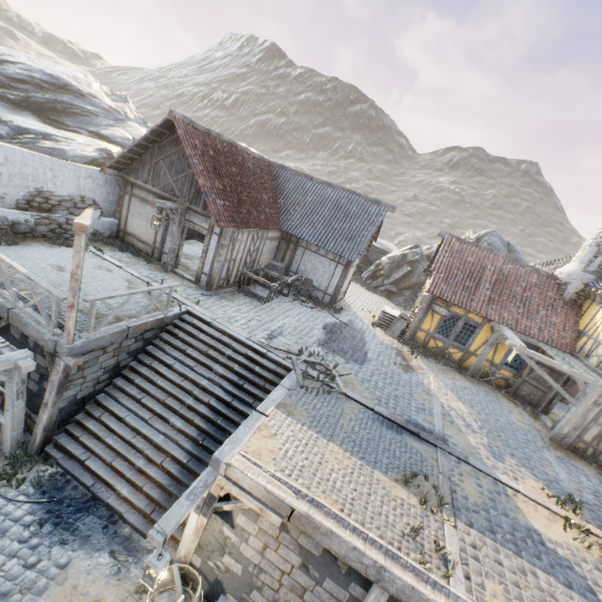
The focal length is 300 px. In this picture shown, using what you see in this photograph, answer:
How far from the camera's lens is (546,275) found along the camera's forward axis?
581 inches

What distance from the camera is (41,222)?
11469 millimetres

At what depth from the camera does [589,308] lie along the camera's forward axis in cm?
1353

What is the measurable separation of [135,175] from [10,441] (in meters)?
10.1

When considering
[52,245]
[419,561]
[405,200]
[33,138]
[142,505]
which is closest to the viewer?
[419,561]

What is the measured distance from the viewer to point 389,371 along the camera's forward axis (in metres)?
12.1

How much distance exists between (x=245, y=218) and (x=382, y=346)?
334 inches

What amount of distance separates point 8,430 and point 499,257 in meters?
19.6

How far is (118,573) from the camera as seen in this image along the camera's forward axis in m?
6.34

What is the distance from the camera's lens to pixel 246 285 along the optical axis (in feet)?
47.4

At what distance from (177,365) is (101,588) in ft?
16.7

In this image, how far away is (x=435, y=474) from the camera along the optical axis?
7.68 meters

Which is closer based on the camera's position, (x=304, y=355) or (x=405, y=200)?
(x=304, y=355)

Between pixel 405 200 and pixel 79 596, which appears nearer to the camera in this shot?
pixel 79 596

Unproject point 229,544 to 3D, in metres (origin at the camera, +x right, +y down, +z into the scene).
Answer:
(-1.47, 5.04, 6.23)

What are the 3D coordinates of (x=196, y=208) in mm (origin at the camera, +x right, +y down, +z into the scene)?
(-4119, -3638, 11820)

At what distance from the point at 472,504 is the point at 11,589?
9.62 meters

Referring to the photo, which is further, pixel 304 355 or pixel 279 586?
pixel 304 355

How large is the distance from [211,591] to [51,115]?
90.2ft

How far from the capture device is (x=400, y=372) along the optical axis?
12.4 metres

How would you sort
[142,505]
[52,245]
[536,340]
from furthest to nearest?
[536,340] → [52,245] → [142,505]

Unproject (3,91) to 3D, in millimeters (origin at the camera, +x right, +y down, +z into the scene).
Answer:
(-18282, -12852, 18484)

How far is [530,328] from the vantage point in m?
13.6
